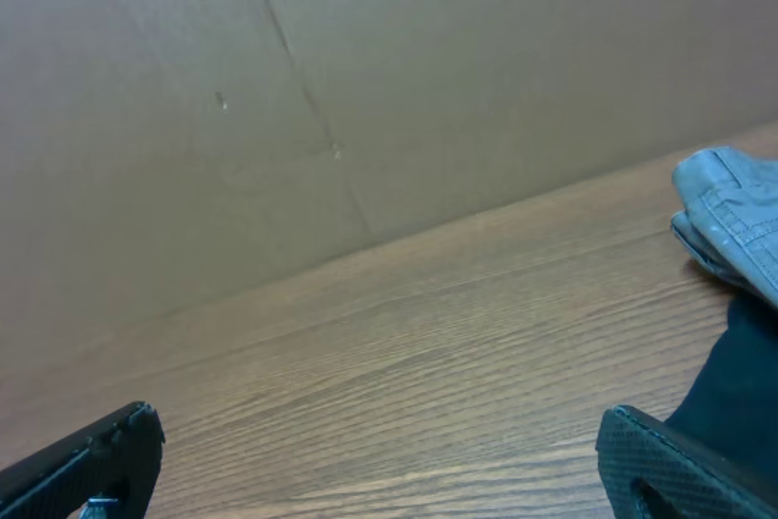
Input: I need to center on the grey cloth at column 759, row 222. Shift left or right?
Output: right
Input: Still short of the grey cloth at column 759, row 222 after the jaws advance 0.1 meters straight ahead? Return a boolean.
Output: true
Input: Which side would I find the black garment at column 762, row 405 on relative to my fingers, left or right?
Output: right
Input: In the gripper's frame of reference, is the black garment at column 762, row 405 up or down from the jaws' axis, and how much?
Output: 0.108 meters down
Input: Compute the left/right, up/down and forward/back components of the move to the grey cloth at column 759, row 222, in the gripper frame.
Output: 0.240 meters right; 0.031 meters down; 0.206 meters forward
